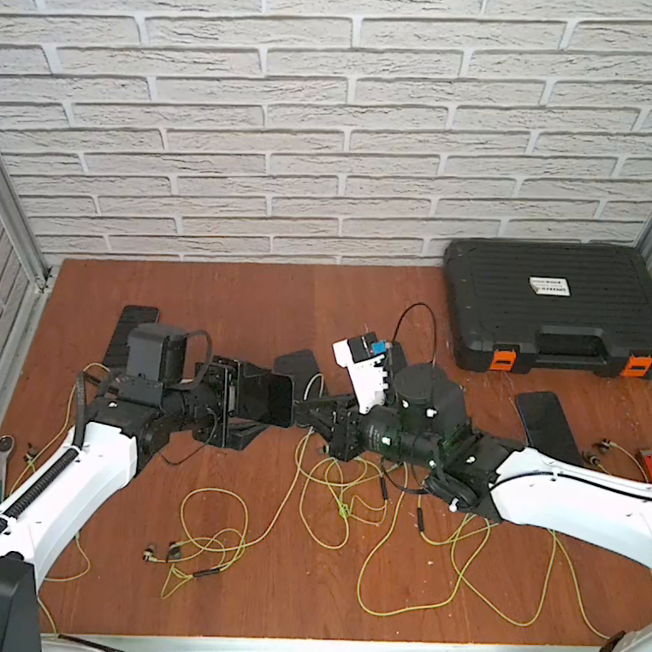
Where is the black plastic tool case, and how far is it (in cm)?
(518, 306), 110.1 cm
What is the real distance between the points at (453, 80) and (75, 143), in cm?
63.0
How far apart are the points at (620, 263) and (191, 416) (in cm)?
88.9
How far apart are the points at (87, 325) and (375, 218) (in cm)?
57.5
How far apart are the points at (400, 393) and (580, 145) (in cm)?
67.3
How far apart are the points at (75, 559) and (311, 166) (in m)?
0.733
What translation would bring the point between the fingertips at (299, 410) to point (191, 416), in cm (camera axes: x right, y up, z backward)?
-12.5, 0.3, 8.4
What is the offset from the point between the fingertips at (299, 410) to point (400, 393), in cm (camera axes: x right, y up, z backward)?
10.9, 3.7, 15.7
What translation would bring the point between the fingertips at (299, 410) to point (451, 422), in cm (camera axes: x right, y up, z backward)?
16.0, 0.7, 16.5
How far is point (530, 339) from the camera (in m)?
1.042
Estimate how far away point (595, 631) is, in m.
0.823
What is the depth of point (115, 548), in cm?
88.4
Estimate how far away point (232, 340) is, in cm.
111.8
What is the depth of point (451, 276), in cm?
116.7
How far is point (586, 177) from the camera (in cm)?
110.5
